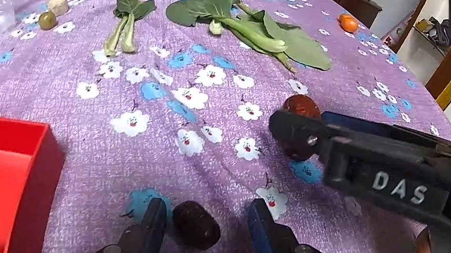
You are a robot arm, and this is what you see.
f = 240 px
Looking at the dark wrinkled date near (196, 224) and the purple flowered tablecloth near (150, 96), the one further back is the purple flowered tablecloth.
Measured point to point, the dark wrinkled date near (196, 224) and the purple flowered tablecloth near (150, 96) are 99 millimetres apart.
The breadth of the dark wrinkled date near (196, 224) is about 27 millimetres.
